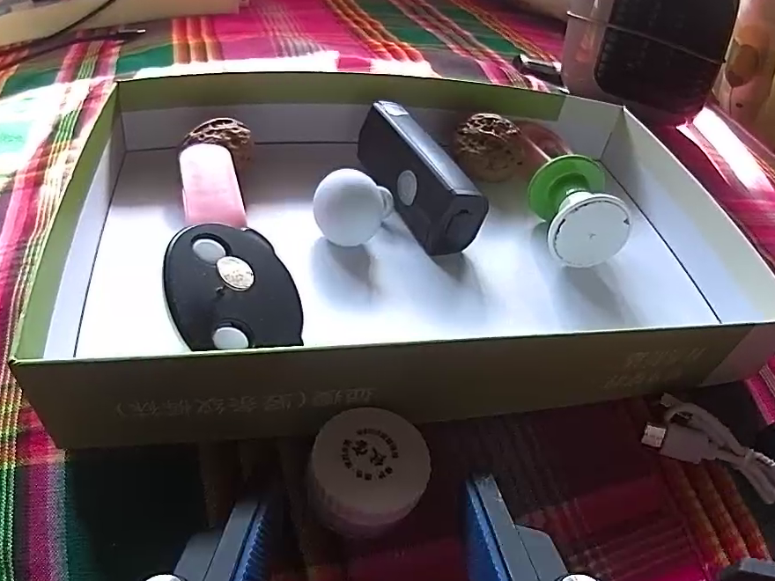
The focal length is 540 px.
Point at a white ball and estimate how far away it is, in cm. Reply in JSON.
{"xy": [351, 207], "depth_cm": 17.0}
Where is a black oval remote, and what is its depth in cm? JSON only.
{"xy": [229, 290], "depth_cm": 13.7}
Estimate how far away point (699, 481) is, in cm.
14.5
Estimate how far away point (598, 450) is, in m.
0.15
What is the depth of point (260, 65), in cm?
27.8
